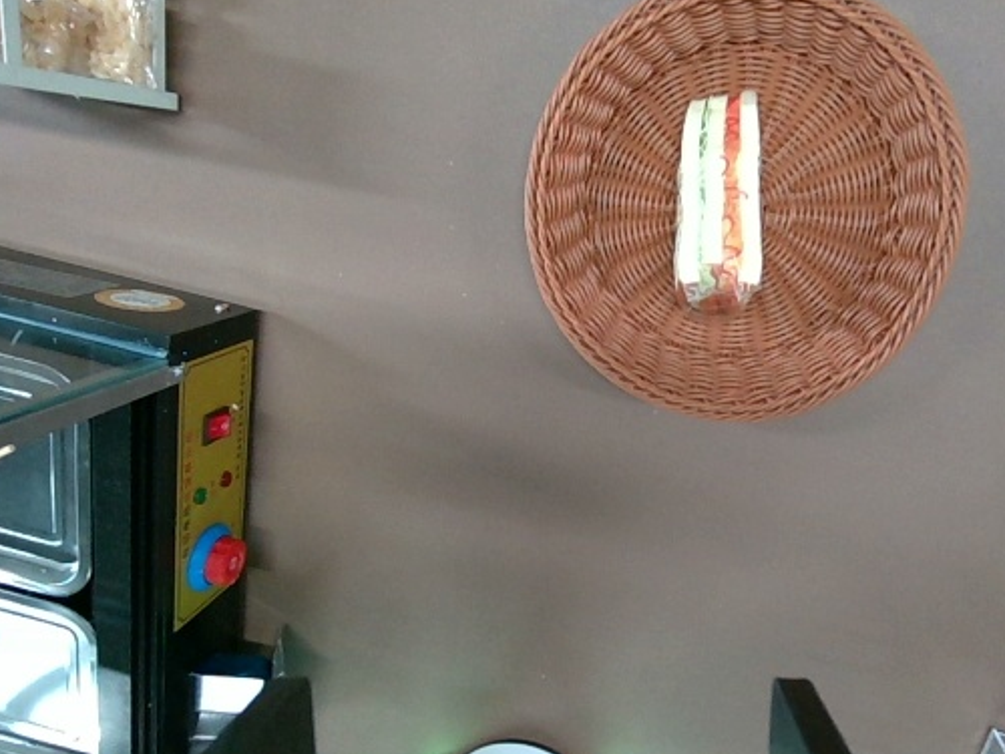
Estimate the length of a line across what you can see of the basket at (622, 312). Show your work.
Actual span ≈ 29.0 cm
Edge pixels: (525, 194), (965, 194)
Apparent span = 965 - 525 = 440 px
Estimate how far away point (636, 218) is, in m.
0.574
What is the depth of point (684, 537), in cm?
66.4
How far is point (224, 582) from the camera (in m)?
0.658
